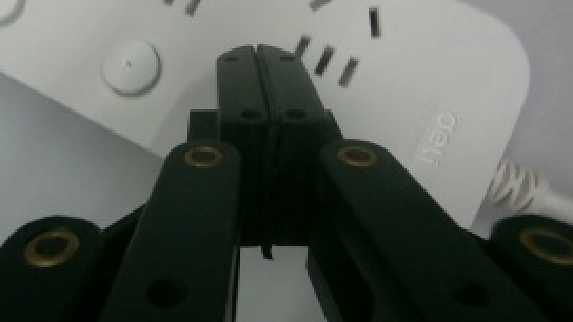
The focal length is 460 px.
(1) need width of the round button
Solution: 0.014 m
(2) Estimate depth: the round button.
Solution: 0.113 m
